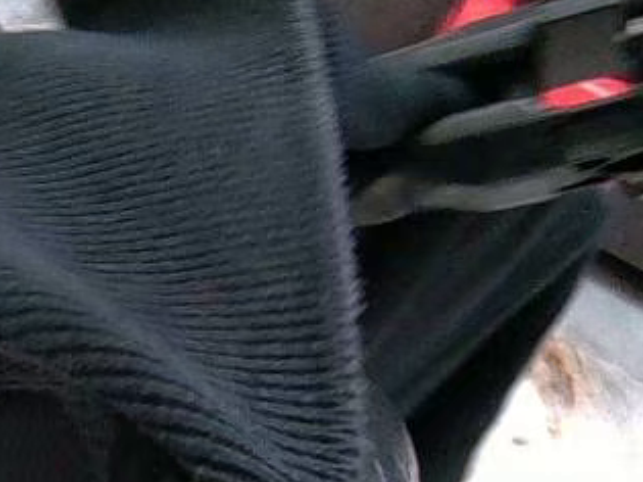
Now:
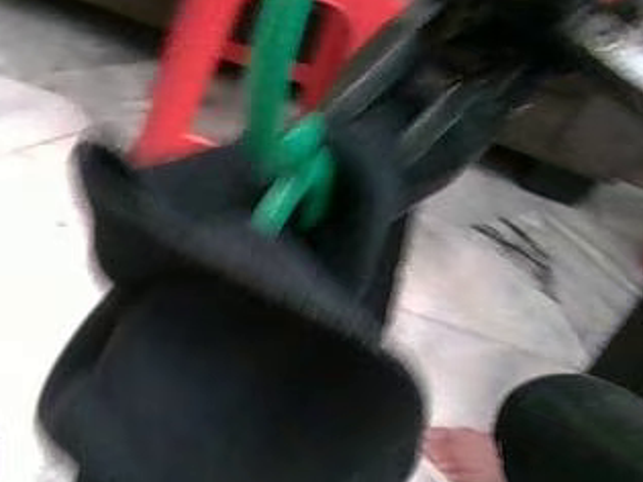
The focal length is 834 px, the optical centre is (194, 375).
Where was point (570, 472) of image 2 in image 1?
on the gripper
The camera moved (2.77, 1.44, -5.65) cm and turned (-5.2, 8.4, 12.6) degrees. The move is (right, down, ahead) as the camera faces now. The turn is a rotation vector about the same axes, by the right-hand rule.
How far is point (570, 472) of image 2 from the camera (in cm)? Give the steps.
In image 1: it moves with the camera, so can't triangulate
Estimated depth ~ 8.8 cm
